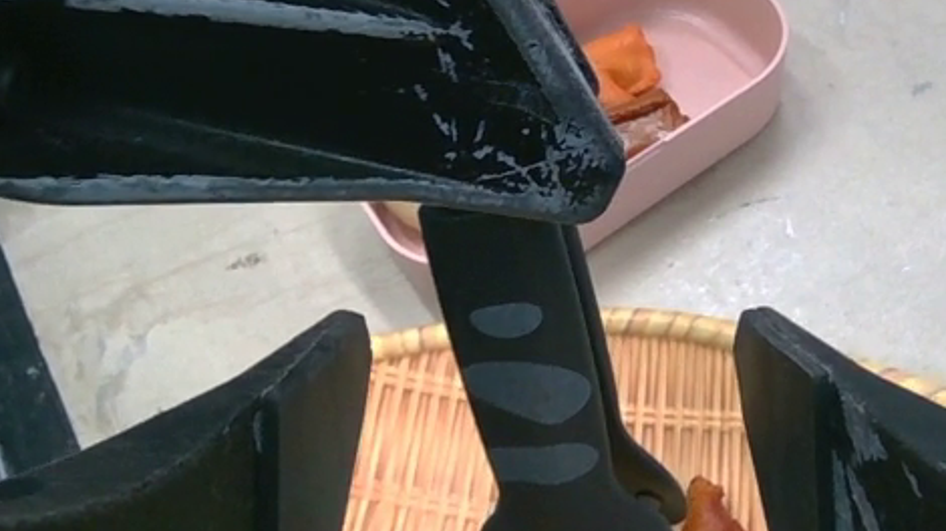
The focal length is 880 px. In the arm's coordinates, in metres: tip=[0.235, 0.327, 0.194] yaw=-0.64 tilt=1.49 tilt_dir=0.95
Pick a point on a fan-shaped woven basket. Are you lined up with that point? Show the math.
Fan-shaped woven basket: at (419, 505)
Spot straight below the gripper: (552, 345)
Error right in the picture ~ -0.073 m
Error up in the picture ~ 0.029 m (measured in the arm's xy plane; from this camera angle, the point appears below the landing spot)
Picture right, in the arm's axes = (cos(yaw), sin(yaw)) = (cos(-0.64), sin(-0.64)) = (0.802, -0.597)
Picture up, in the arm's axes = (-sin(yaw), cos(yaw)) = (0.597, 0.802)
Move = error right * picture right + error up * picture up = -0.073 * (0.802, -0.597) + 0.029 * (0.597, 0.802) = (-0.041, 0.067) m
New position = tip + move = (0.235, 0.327) + (-0.041, 0.067) = (0.194, 0.394) m
Length of the move = sqrt((-0.041)**2 + 0.067**2) = 0.079 m
Lined up (within 0.02 m)? 0.079 >= 0.02, so no
